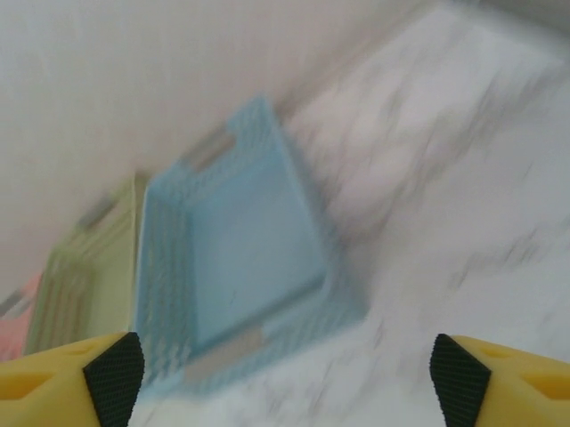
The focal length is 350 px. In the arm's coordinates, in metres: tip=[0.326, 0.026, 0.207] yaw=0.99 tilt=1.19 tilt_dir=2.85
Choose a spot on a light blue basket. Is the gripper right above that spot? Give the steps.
Light blue basket: at (244, 282)
Spot straight below the gripper: (466, 424)
Error right in the image ~ -0.192 m
Error up in the image ~ 0.149 m
Image right, in the arm's axes = (cos(yaw), sin(yaw)) = (cos(0.99), sin(0.99)) = (0.549, 0.836)
Image up, in the arm's axes = (-sin(yaw), cos(yaw)) = (-0.836, 0.549)
Move = error right * image right + error up * image up = -0.192 * (0.549, 0.836) + 0.149 * (-0.836, 0.549) = (-0.230, -0.079) m
New position = tip + move = (0.326, 0.026) + (-0.230, -0.079) = (0.096, -0.053) m
Length of the move = sqrt((-0.230)**2 + (-0.079)**2) = 0.243 m
Lined up (within 0.02 m)? 0.243 >= 0.02, so no
